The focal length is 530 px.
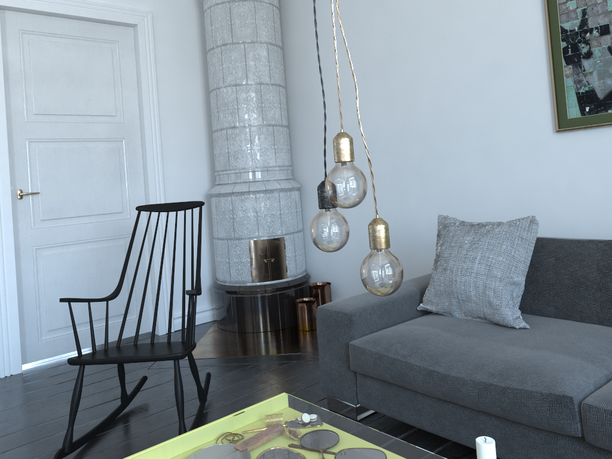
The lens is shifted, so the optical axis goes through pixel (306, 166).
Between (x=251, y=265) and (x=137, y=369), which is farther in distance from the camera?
(x=251, y=265)

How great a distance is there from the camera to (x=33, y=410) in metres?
2.71

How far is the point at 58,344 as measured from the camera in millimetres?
3551

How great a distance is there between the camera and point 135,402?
2.71 meters

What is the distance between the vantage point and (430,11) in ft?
10.7

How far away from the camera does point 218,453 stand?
9460 mm

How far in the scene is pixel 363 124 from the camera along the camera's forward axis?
147 inches

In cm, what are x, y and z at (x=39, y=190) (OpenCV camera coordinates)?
(-179, 16, 354)

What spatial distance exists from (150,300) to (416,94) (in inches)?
97.3

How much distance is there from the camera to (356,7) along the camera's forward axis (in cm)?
374

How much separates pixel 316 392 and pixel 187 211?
6.52 feet

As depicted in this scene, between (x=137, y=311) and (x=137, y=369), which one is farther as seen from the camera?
(x=137, y=311)

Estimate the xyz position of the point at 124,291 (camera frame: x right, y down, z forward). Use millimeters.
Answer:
(-1333, 915, 3867)

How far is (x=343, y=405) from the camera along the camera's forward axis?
7.73 feet

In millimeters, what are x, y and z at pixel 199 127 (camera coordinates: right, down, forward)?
(-874, -326, 4310)

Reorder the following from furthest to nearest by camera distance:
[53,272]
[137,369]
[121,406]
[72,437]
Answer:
1. [53,272]
2. [137,369]
3. [121,406]
4. [72,437]

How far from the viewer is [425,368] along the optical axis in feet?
6.46

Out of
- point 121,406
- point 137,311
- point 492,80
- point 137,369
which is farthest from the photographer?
point 137,311

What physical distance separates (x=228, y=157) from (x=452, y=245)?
1.99 metres

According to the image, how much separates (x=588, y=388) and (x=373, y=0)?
273 centimetres

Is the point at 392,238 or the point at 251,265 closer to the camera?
the point at 392,238

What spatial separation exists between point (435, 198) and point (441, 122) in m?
0.47

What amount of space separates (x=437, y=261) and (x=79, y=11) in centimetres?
297
